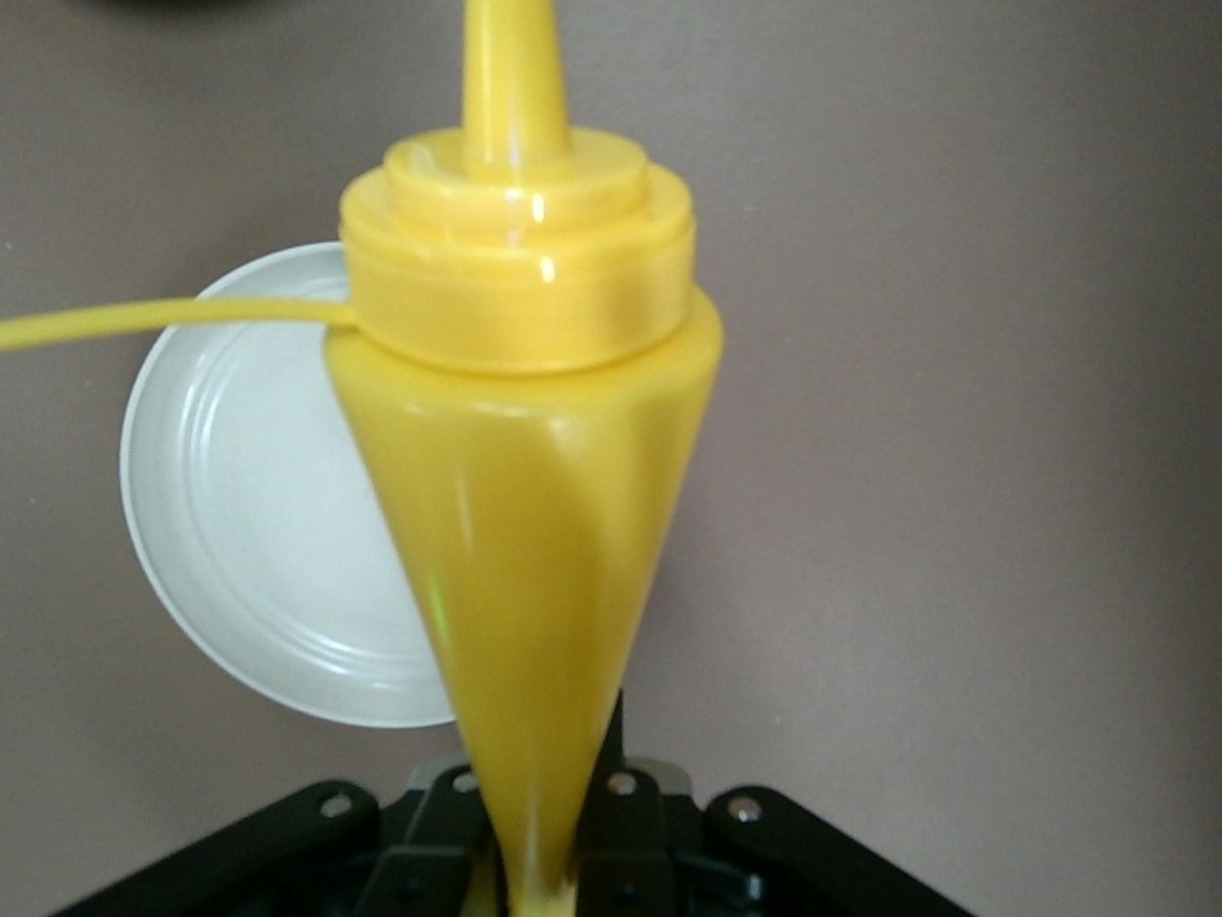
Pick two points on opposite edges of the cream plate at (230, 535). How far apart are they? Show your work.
True span ≈ 17.0 cm
Edge pixels: (190, 328), (323, 719)
Apparent span = √((323 - 190)² + (719 - 328)²) = 413 px
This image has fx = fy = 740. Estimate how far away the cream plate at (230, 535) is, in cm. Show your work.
Depth = focal length · true span / apparent span = 740 · 17.0 / 413 = 30.5 cm
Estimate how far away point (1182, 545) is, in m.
0.32
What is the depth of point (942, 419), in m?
0.31
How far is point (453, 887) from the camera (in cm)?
8.8
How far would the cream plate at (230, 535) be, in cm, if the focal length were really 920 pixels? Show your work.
Depth = focal length · true span / apparent span = 920 · 17.0 / 413 = 37.9 cm
